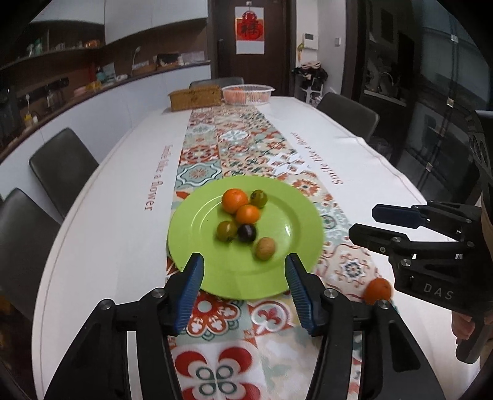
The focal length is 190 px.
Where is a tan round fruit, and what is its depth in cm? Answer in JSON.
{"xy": [266, 246], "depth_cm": 22.5}
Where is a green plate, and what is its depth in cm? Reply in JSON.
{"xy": [235, 274], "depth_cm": 21.7}
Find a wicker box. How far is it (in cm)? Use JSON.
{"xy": [202, 96], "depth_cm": 78.1}
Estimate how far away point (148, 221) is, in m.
0.294
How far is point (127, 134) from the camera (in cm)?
64.8
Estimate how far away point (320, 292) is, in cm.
8.1
